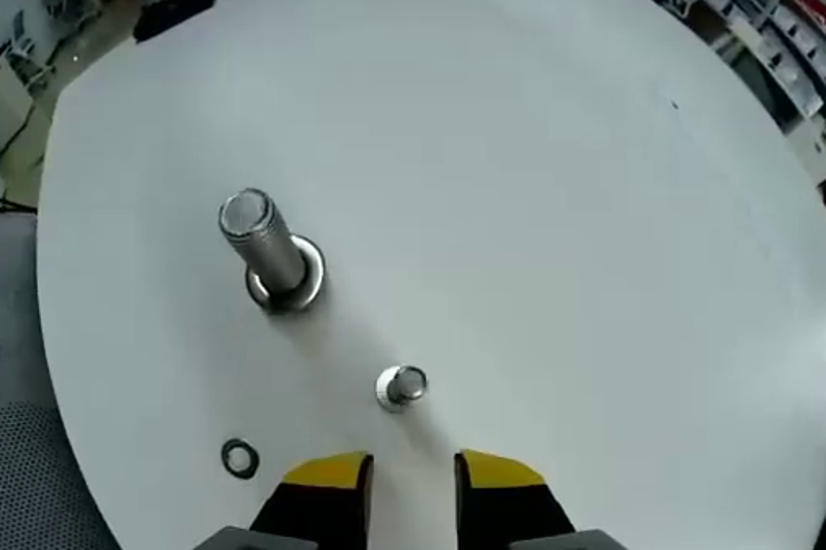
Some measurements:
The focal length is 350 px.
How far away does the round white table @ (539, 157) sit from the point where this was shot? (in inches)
7.5 inches
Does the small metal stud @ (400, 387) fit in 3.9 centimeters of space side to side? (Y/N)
Y
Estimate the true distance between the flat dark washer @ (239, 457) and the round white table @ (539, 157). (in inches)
9.2 inches
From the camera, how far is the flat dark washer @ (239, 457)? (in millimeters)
132 millimeters
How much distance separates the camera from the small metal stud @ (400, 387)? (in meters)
0.142 meters
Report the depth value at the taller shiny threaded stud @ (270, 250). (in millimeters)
107 millimeters
